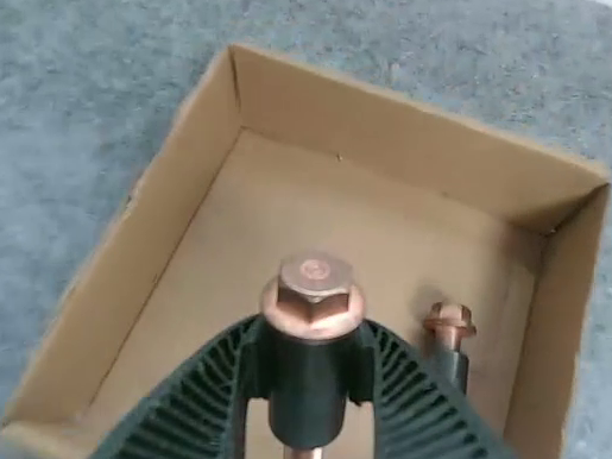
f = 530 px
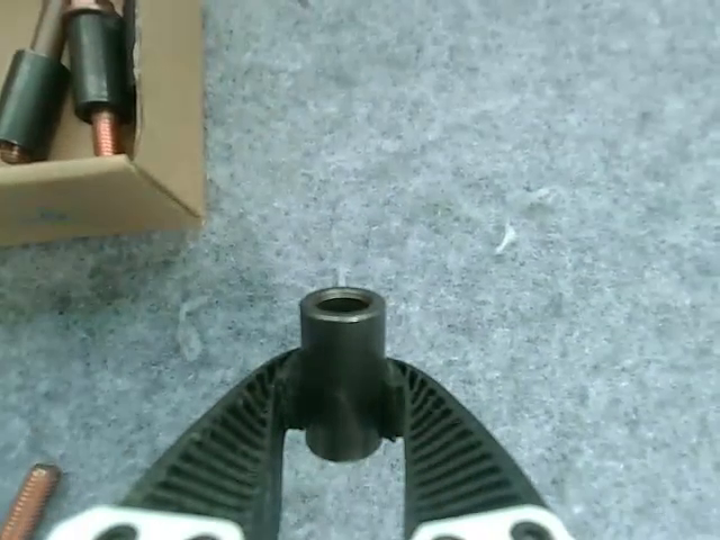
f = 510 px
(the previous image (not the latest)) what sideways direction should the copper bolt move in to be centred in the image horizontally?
left
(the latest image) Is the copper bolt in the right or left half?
left
